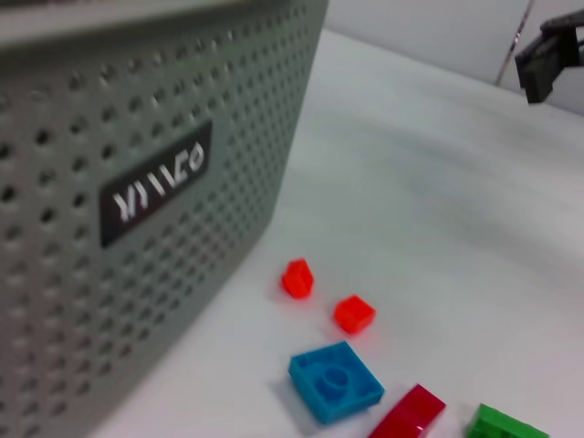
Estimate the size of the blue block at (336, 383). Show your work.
Physical size ≈ 3.2 cm
Opposite edges: (320, 349), (352, 414)
Size in the image = √((352 - 320)² + (414 - 349)²) = 72 px
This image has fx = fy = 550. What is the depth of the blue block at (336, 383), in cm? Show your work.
Depth = focal length × physical size / size in the image = 550 × 3.2 / 72 = 24.4 cm
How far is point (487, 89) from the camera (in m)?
0.741
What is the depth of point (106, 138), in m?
0.142
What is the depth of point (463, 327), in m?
0.316
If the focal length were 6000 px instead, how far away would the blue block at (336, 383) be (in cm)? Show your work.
Depth = focal length × physical size / size in the image = 6000 × 3.2 / 72 = 266.7 cm
